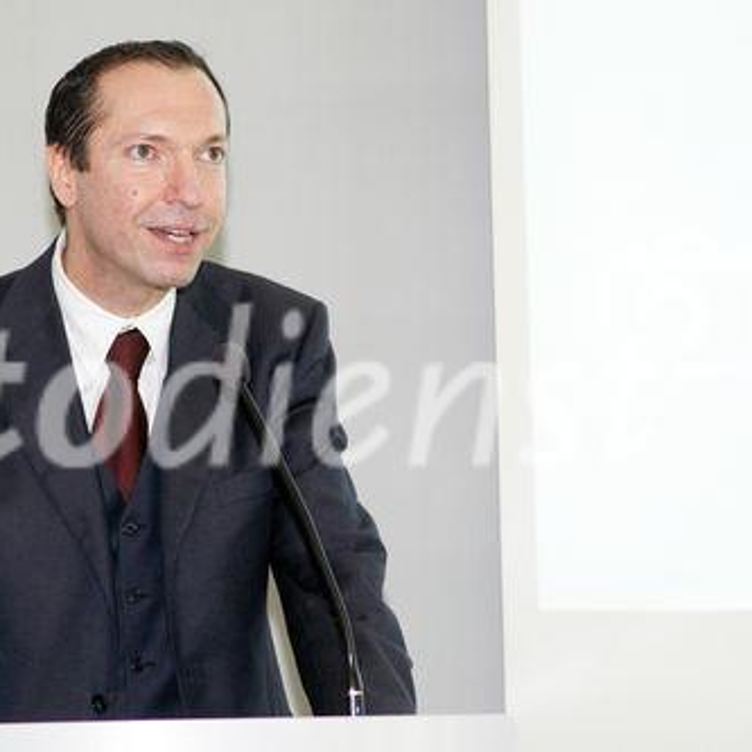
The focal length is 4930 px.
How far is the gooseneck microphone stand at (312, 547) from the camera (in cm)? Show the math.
Opposite edges: (244, 377), (363, 712)
True span ≈ 26.6 cm
Span in pixels = √((363 − 244)² + (712 − 377)²) = 356 px
Distance from the camera = focal length × true span ÷ span in pixels = 4930 × 26.6 ÷ 356 = 368.4 cm
